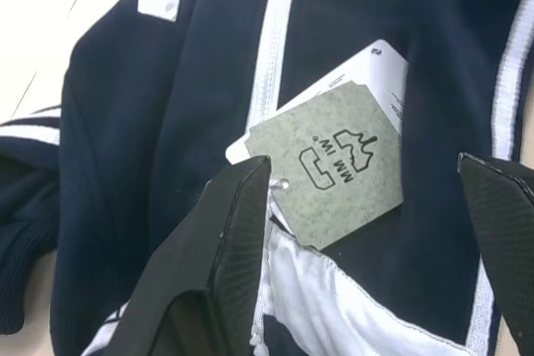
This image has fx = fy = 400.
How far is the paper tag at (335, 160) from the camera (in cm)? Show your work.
Real size ≈ 6.1 cm
Edge pixels: (275, 195), (394, 128)
Size in the image = √((394 - 275)² + (195 - 128)²) = 137 px
Depth = focal length × real size / size in the image = 400 × 6.1 / 137 = 17.8 cm
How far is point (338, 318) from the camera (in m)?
0.147
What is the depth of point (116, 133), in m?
0.189
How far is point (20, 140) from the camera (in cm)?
19.5
